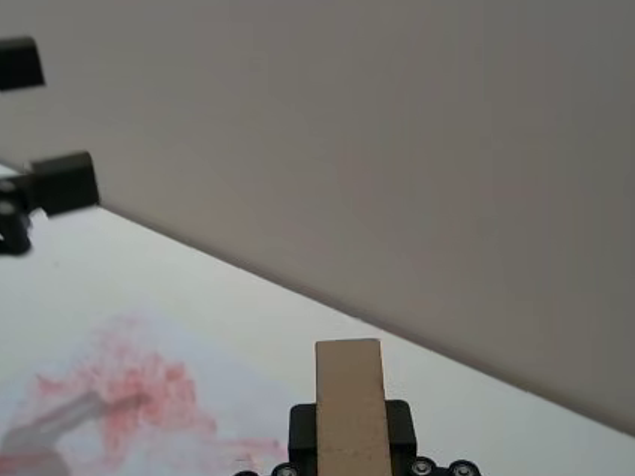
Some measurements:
Operator: For this image, determine the depth of the surface at (x=375, y=9). Use mm. Return JSON.
Robot: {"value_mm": 356}
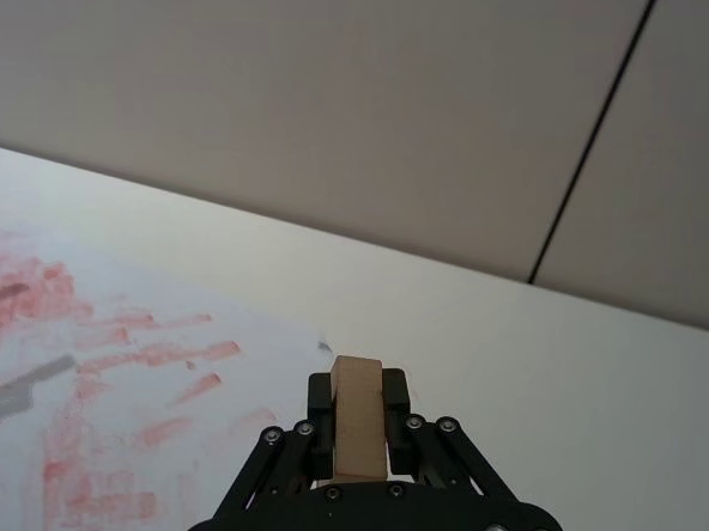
Operator: For this image, determine the depth of the surface at (x=12, y=478). Use mm. Return JSON.
Robot: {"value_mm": 235}
